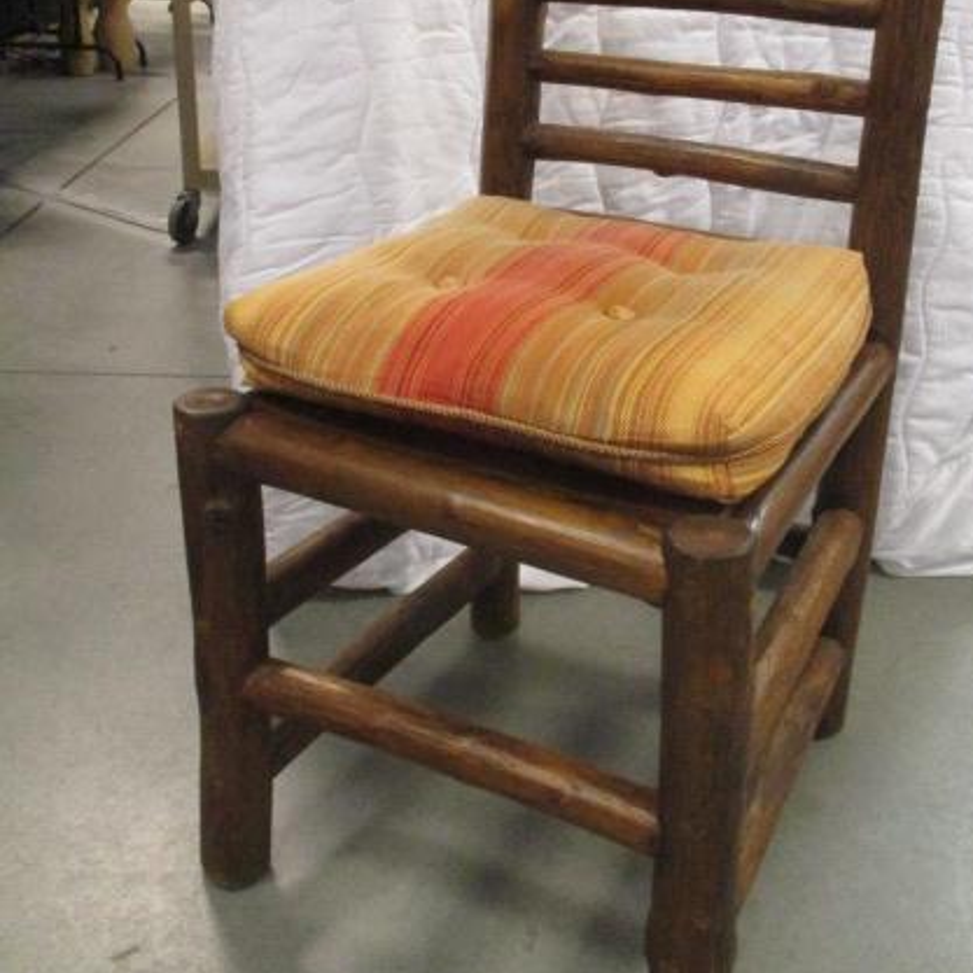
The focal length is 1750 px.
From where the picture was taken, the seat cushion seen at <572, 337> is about 1.32 m away.
